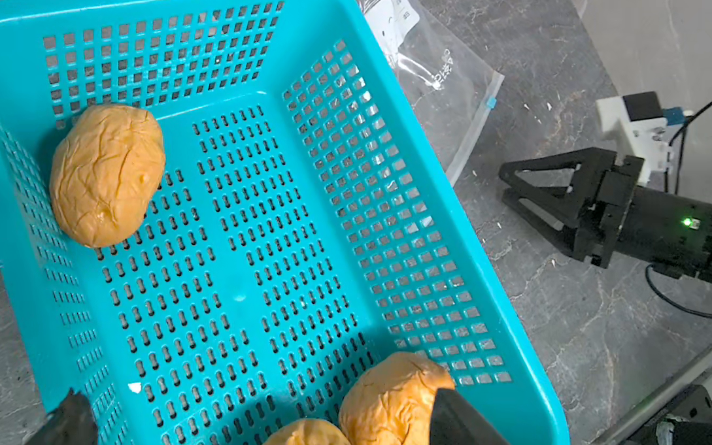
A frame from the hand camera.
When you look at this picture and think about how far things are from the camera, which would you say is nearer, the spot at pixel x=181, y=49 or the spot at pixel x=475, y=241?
The spot at pixel x=181, y=49.
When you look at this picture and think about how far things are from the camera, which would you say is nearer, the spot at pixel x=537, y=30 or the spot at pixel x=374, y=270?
The spot at pixel x=374, y=270.
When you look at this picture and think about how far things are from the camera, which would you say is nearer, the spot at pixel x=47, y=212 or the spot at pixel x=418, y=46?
The spot at pixel x=47, y=212.
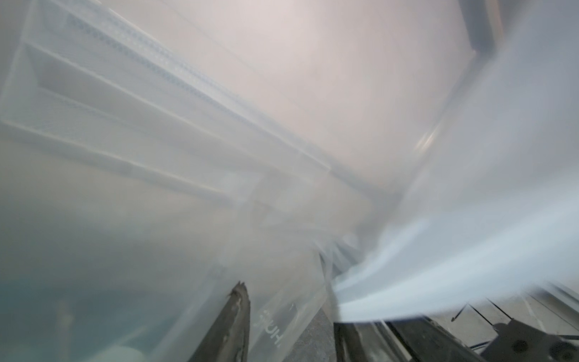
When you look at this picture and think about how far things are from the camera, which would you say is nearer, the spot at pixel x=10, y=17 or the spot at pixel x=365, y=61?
The spot at pixel x=10, y=17.
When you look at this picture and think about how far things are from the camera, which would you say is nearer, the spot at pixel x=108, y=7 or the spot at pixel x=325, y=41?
The spot at pixel x=108, y=7.
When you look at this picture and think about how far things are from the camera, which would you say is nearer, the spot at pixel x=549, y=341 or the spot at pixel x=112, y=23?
The spot at pixel x=549, y=341.
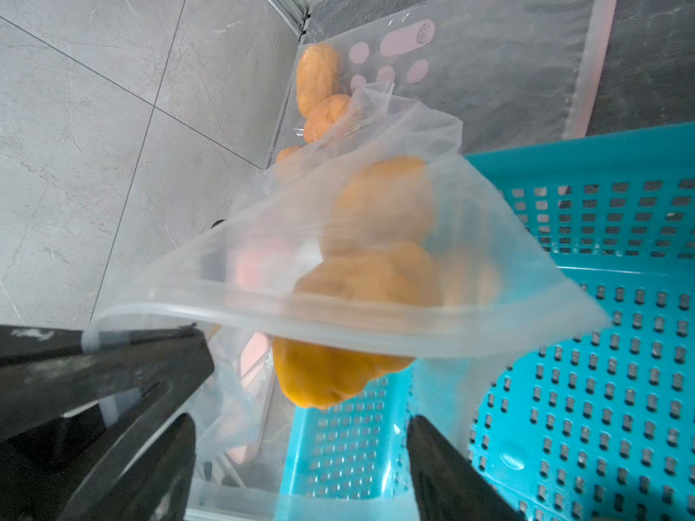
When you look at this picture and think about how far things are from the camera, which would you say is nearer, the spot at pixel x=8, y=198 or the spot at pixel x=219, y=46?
The spot at pixel x=8, y=198.
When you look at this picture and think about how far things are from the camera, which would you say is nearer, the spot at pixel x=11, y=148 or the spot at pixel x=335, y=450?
The spot at pixel x=335, y=450.
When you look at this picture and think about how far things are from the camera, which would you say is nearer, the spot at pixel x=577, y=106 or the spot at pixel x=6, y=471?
The spot at pixel x=6, y=471.
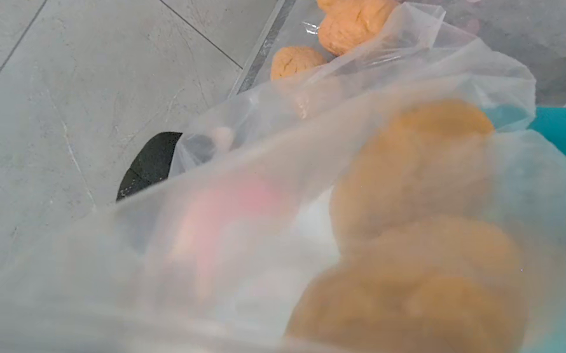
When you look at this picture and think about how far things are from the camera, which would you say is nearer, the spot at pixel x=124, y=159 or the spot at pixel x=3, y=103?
The spot at pixel x=3, y=103.
